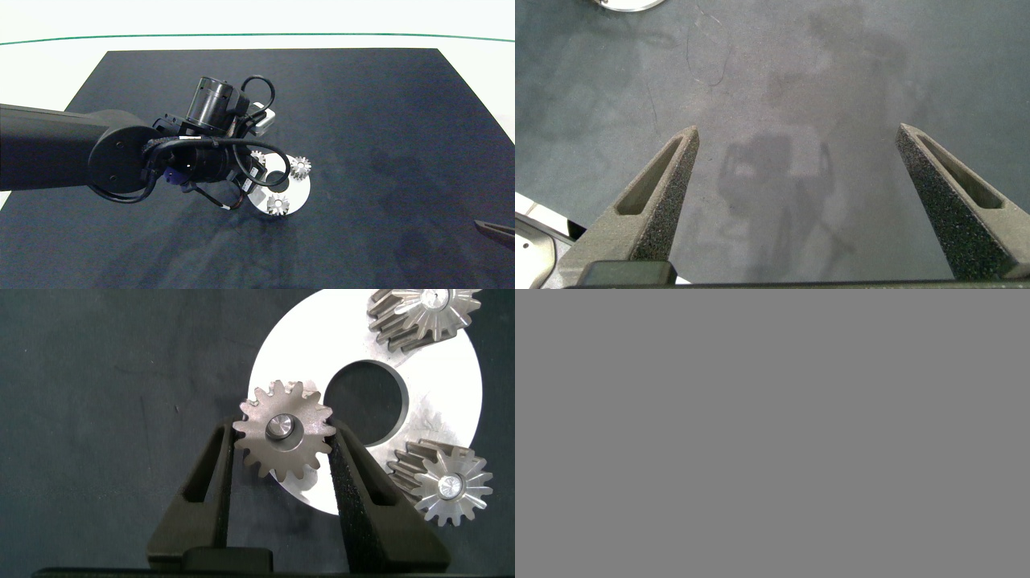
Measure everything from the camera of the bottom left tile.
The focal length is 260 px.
In the real world, how wide is the gear centres @ [450, 481]? No need to be exact.
Answer: around 1 cm
Need depth of the white disc @ [450, 393] from the camera. No need to be exact.
Answer: around 15 cm
